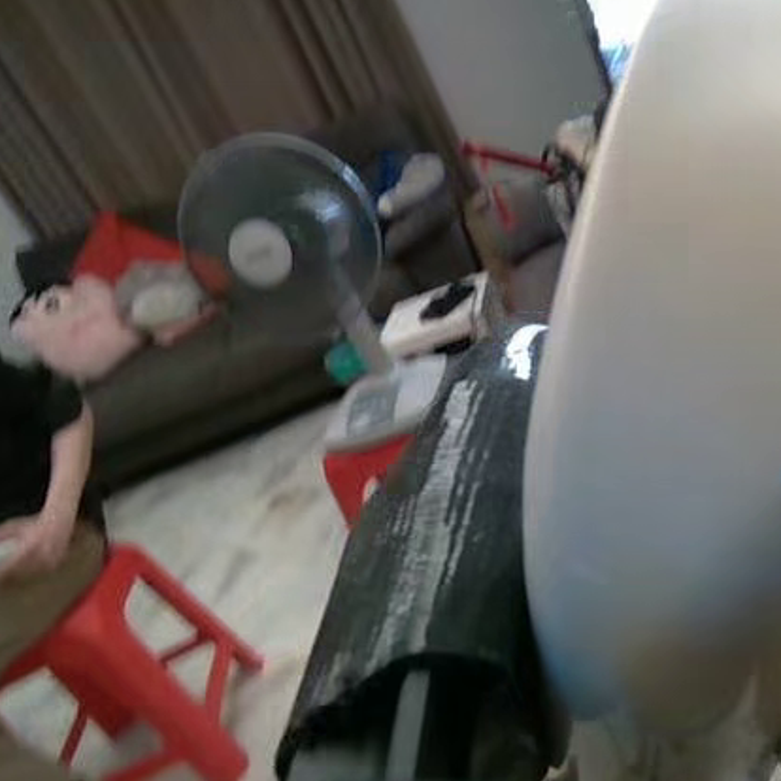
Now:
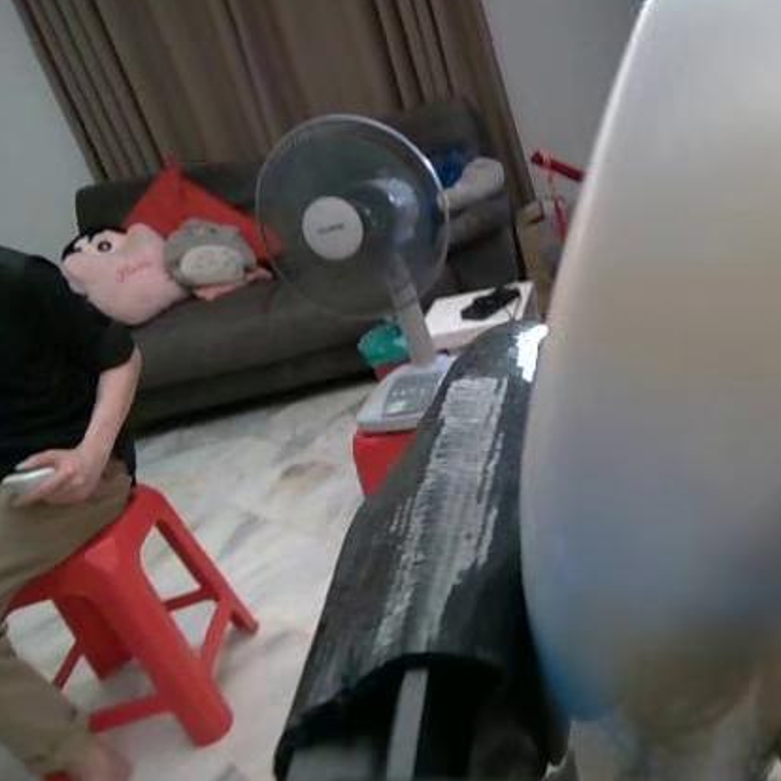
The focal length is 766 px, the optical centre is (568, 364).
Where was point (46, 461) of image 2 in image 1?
[6, 534]
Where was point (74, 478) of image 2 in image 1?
[41, 547]
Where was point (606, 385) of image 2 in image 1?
moved
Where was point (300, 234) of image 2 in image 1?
[229, 265]
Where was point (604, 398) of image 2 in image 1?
moved
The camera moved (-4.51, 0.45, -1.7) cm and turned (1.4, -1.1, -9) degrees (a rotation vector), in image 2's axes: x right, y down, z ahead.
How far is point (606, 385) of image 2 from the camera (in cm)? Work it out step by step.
Match in image 1: it moved, so can't triangulate
Estimated depth ~ 6.9 cm
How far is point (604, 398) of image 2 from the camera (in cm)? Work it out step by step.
Match in image 1: it moved, so can't triangulate
Estimated depth ~ 6.9 cm
